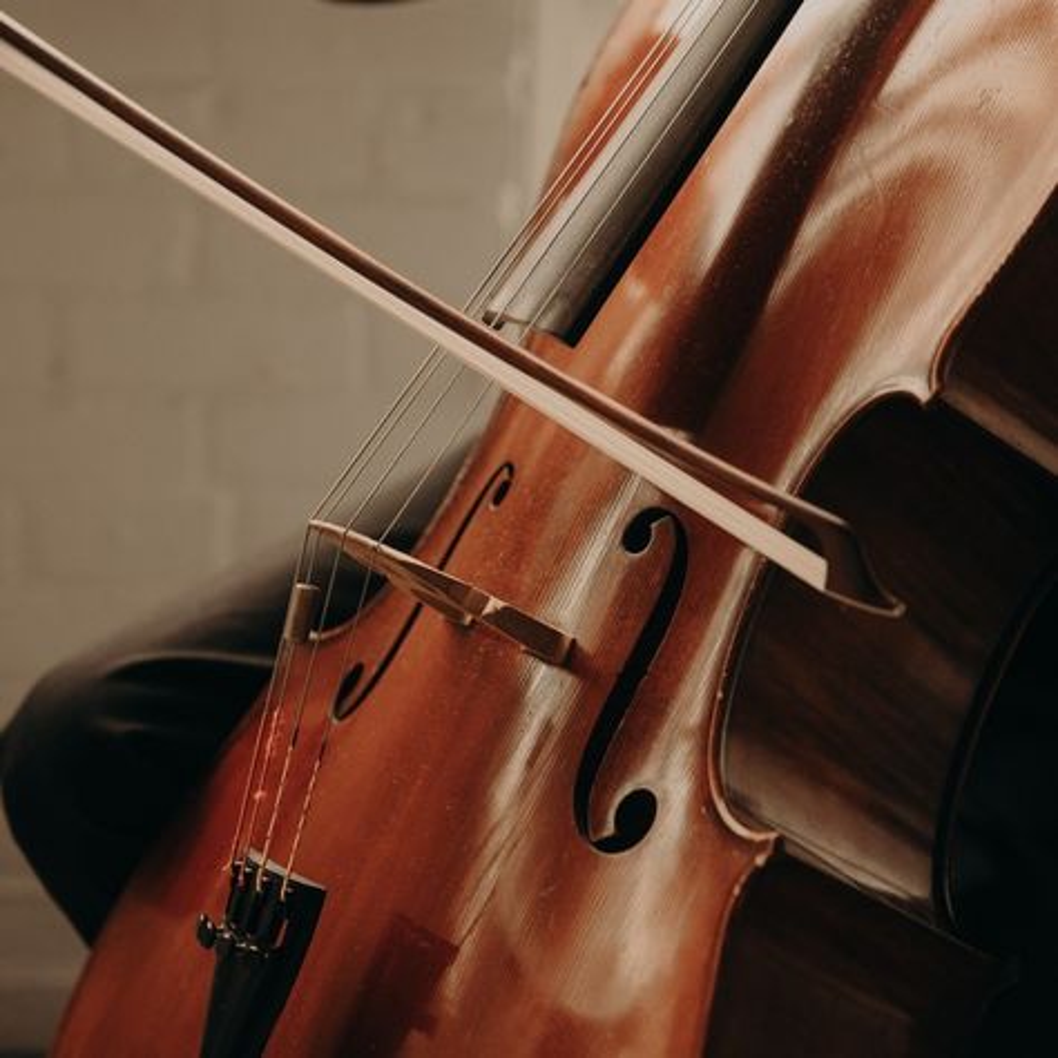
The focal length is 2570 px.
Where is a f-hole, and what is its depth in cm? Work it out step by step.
Pixel: (628, 686)
Edges: (601, 851), (664, 512)
Span in pixels = √((664 − 601)² + (851 − 512)²) = 345 px
Real span ≈ 13.3 cm
Distance = focal length × real span / span in pixels = 2570 × 13.3 / 345 = 99.1 cm
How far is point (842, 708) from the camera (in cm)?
104.0
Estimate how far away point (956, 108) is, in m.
1.04
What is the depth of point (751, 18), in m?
1.11
